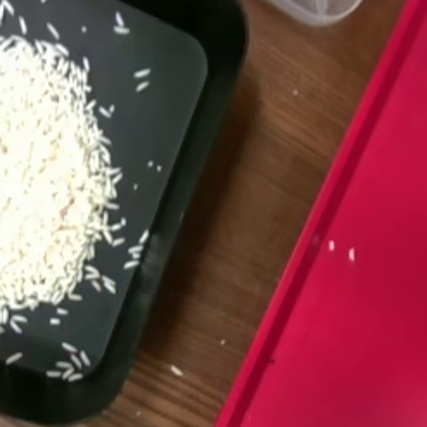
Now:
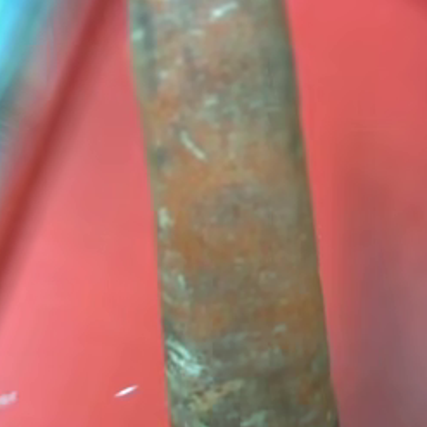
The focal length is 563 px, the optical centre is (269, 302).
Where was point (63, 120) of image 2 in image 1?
[393, 46]
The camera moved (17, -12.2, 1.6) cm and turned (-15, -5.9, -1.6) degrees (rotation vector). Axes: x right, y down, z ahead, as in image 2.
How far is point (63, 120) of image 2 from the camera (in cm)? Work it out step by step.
Same point in image 1: (393, 46)
Lens distortion: small
Corrected for the turn = (393, 46) rotated by (15, 5.9, 1.6) degrees = (496, -169)
Disparity in x = 496 - 63 = 433 px
Pixels from centre = 496 - 269 = 227 px
Depth = (focal length * move right - pixels from centre * move ahead) / disparity = (563 * 17 - 227 * 1.6) / 433 = (9571 - 363.2) / 433 = 9207.8 / 433 = 21.3 cm
